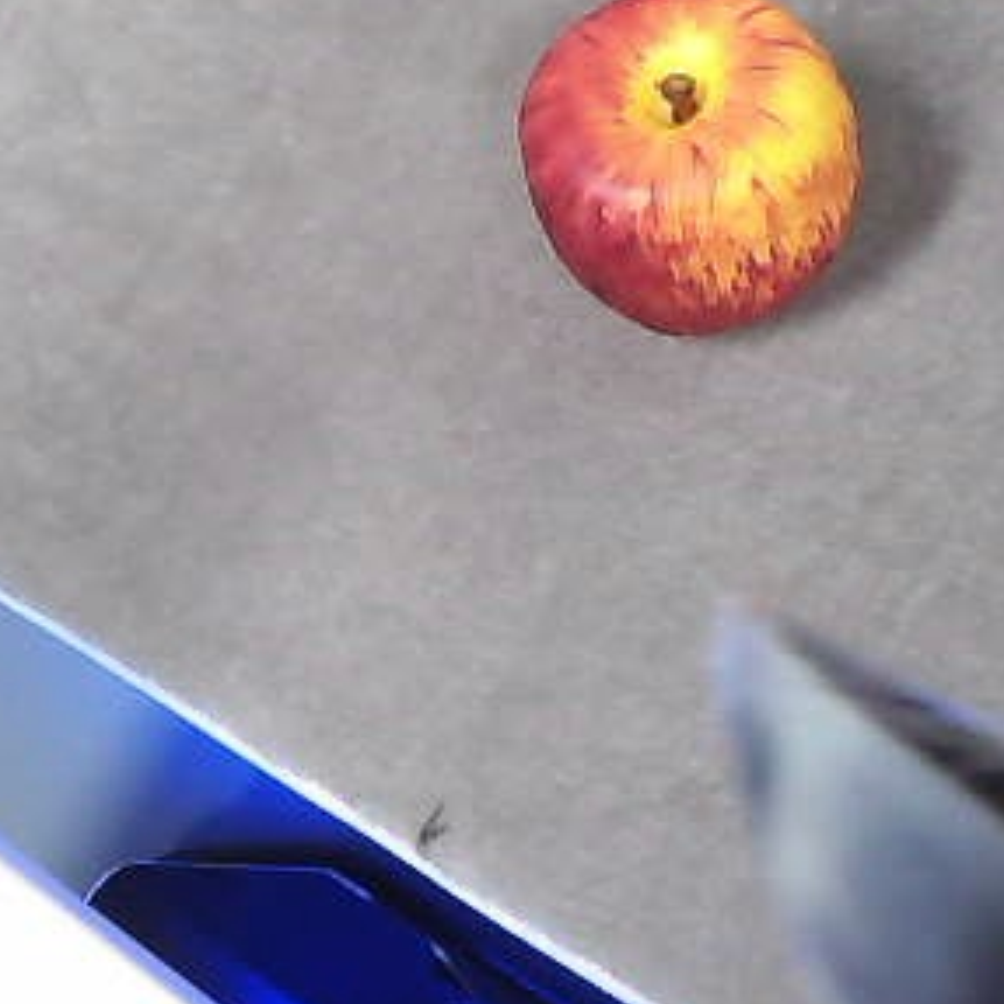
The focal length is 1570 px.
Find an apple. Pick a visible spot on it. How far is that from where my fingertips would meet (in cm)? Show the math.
Where the fingertips would meet: at (275, 645), depth ≈ 13.4 cm
Apple: at (687, 117), depth ≈ 32.9 cm
Ahead = object depth - fingertip depth = 32.9 - 13.4 = 19.5 cm
Right of the fingertips ≈ 8.6 cm
Down from the fingertips ≈ -7.3 cm
Total distance = √(ahead² + right² + down²) = √(19.5² + 8.6² + (-7.3)²) = 22.5 cm
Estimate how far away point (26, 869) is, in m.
0.38
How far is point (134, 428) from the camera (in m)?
0.42
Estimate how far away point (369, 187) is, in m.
0.42
